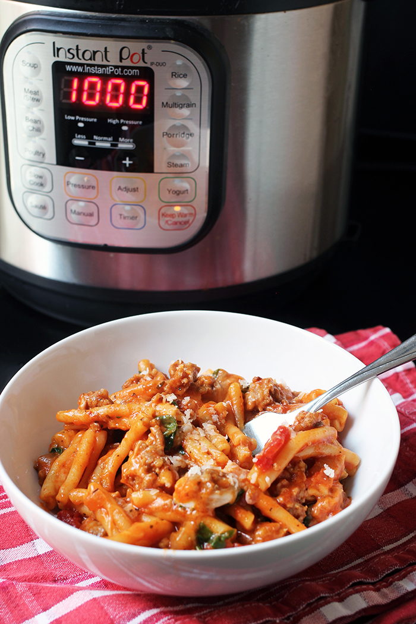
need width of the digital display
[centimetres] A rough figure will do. 6 cm
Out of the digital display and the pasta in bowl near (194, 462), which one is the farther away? The digital display
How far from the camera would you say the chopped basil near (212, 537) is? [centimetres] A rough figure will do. 41 cm
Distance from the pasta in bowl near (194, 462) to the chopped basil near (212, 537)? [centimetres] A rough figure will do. 5 cm
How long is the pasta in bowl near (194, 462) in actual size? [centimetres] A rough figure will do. 16 cm
